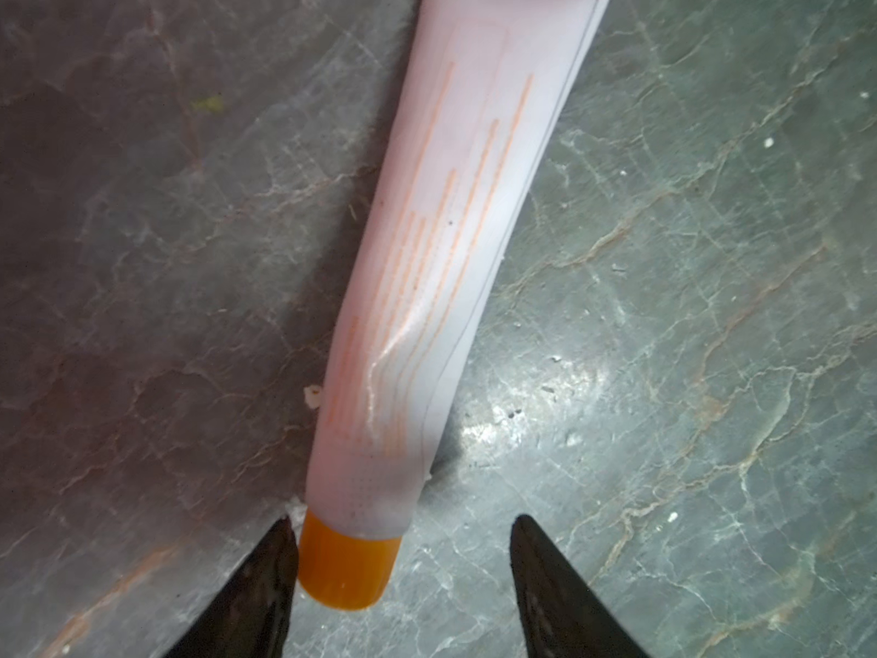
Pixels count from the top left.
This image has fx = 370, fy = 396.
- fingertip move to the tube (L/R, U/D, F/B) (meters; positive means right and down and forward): (0.023, -0.103, 0.048)
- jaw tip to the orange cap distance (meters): 0.018
